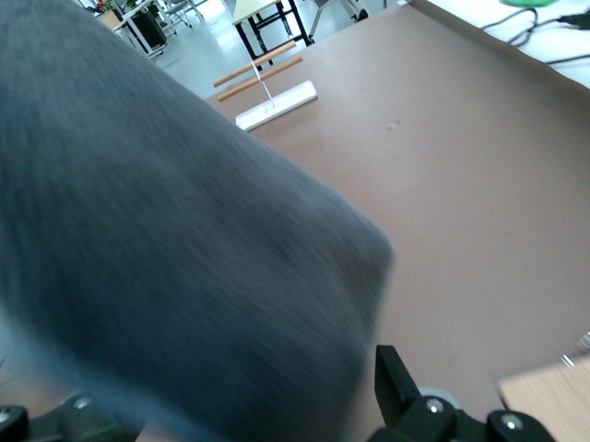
| fingertips → the cloth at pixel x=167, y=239 | 3.2 inches |
